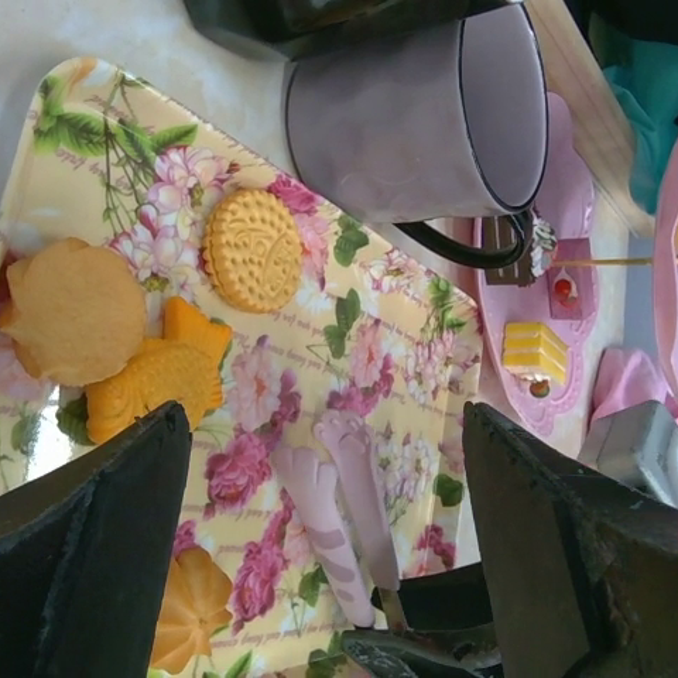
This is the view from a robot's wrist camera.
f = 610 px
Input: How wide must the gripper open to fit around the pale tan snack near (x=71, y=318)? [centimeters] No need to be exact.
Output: 4cm
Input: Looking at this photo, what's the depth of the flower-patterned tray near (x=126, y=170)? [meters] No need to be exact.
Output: 0.20m
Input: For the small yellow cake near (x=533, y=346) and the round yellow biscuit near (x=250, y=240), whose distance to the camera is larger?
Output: the small yellow cake
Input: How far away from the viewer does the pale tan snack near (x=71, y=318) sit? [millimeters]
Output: 172mm
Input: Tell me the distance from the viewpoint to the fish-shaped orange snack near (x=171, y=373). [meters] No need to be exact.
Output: 0.20m
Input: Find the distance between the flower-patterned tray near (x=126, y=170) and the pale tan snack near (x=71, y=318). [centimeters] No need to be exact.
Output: 6cm
